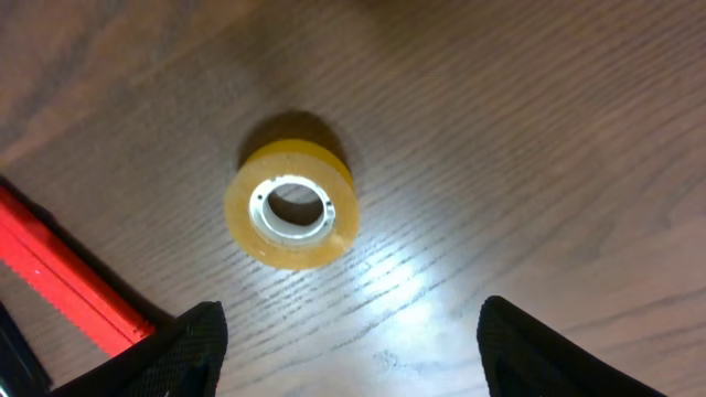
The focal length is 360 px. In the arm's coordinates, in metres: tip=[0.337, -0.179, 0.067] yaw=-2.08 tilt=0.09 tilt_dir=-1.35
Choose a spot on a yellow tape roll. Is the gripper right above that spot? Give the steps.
Yellow tape roll: at (295, 247)
Spot straight below the gripper: (340, 227)
Gap right in the picture ≈ -0.020 m
Gap up in the picture ≈ -0.011 m
Picture right, in the arm's axes = (cos(yaw), sin(yaw)) = (cos(-2.08), sin(-2.08)) = (-0.487, -0.873)
Picture up, in the arm's axes = (-sin(yaw), cos(yaw)) = (0.873, -0.487)
Move = gap right × picture right + gap up × picture up = -0.020 × (-0.487, -0.873) + (-0.011) × (0.873, -0.487) = (0.000, 0.023) m
New position = tip + move = (0.337, -0.179) + (0.000, 0.023) = (0.337, -0.156) m
Distance to move = √(0.000² + 0.023²) = 0.023 m
Lined up (within 0.02 m)? 0.023 ≥ 0.02, so no
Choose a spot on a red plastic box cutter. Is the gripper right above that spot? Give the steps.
Red plastic box cutter: at (35, 253)
Spot straight below the gripper: (340, 227)
Gap right in the picture ≈ -0.138 m
Gap up in the picture ≈ -0.015 m
Picture right, in the arm's axes = (cos(yaw), sin(yaw)) = (cos(-2.08), sin(-2.08)) = (-0.487, -0.873)
Picture up, in the arm's axes = (-sin(yaw), cos(yaw)) = (0.873, -0.487)
Move = gap right × picture right + gap up × picture up = -0.138 × (-0.487, -0.873) + (-0.015) × (0.873, -0.487) = (0.054, 0.128) m
New position = tip + move = (0.337, -0.179) + (0.054, 0.128) = (0.391, -0.051) m
Distance to move = √(0.054² + 0.128²) = 0.139 m
Lined up (within 0.02 m)? 0.139 ≥ 0.02, so no
